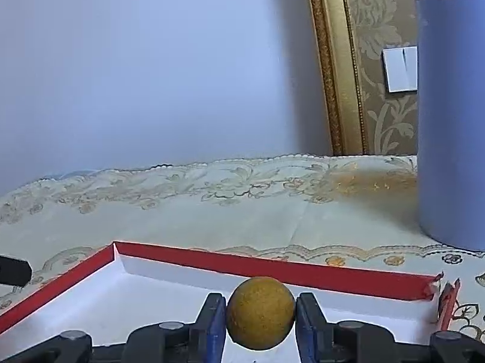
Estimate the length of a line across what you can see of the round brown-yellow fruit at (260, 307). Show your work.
True size: about 2.2 cm
Endpoints: (260, 276), (260, 351)
Size in the image = 351 - 276 = 75 px
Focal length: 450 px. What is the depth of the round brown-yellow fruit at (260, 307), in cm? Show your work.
Distance from the camera = focal length * true size / size in the image = 450 * 2.2 / 75 = 13.2 cm
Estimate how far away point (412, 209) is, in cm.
46.5
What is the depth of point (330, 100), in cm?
88.3
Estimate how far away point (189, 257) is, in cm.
38.6
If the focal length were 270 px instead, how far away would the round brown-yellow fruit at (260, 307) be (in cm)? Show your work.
Distance from the camera = focal length * true size / size in the image = 270 * 2.2 / 75 = 7.9 cm
